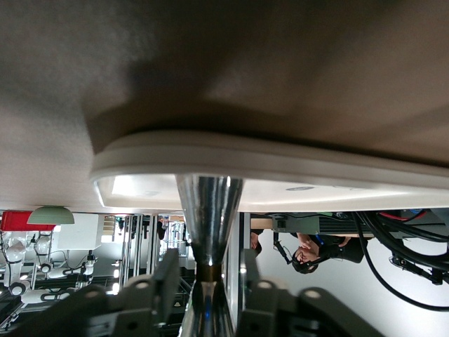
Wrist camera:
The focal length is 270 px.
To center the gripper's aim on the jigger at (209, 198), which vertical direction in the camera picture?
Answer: up
